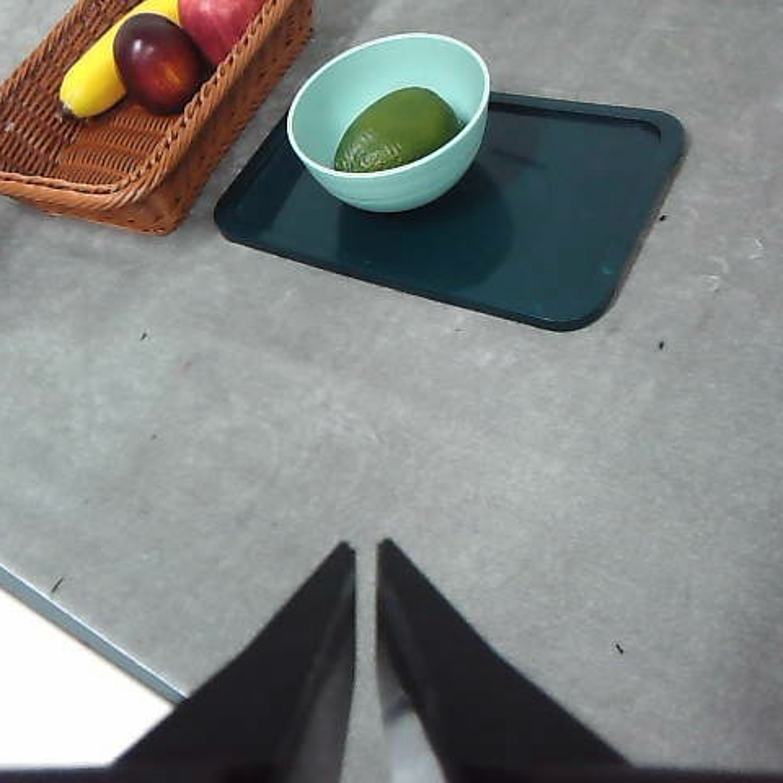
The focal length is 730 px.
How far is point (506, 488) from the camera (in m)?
0.35
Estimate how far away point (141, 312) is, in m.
0.47
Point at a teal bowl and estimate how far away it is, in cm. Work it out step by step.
Pixel: (390, 64)
Opposite edges: (325, 188), (466, 46)
Size in the image = √((466 - 325)² + (188 - 46)²) = 200 px
Actual size ≈ 11.7 cm
Depth = focal length × actual size / size in the image = 730 × 11.7 / 200 = 42.7 cm
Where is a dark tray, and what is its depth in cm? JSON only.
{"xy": [532, 240], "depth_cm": 41.7}
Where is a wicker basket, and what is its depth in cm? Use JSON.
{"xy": [57, 150], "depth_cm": 57.4}
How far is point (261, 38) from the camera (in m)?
0.50
